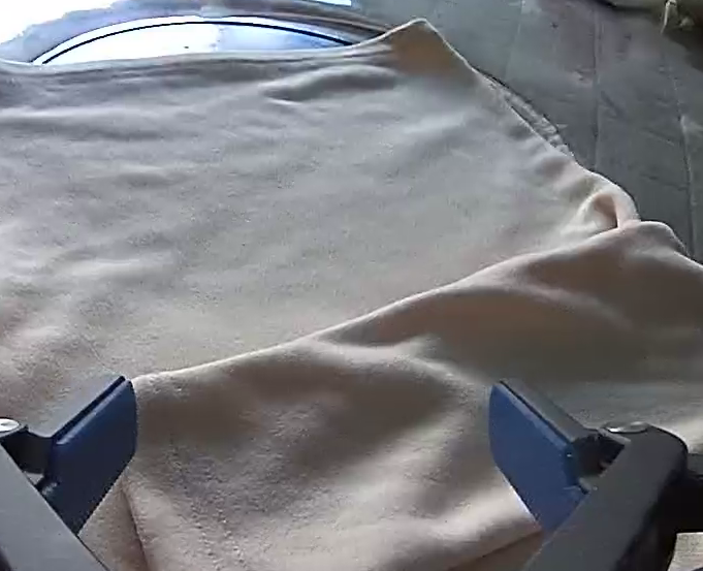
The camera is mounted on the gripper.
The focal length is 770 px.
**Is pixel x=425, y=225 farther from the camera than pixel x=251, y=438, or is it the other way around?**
Pixel x=425, y=225

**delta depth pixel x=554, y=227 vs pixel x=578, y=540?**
233 millimeters

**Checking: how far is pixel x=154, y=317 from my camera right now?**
227 millimeters

